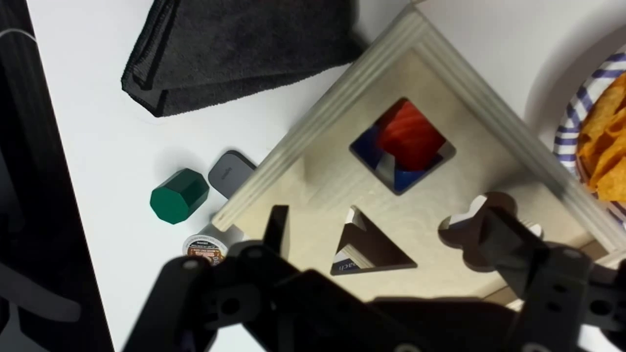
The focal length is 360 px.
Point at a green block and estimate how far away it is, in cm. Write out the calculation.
Pixel: (179, 196)
Opposite edges: (156, 214), (204, 178)
Span in the image = √((204 - 156)² + (214 - 178)²) = 60 px
Physical span ≈ 5.4 cm
Distance = focal length × physical span / span in the image = 360 × 5.4 / 60 = 32.4 cm
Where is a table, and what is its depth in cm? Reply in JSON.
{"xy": [127, 274], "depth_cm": 44.5}
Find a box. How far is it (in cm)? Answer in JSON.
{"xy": [317, 125], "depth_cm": 15.4}
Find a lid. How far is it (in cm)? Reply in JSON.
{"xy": [411, 220], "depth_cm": 17.7}
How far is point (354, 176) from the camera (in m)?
0.17
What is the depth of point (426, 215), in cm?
17.4
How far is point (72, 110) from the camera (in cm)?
35.3
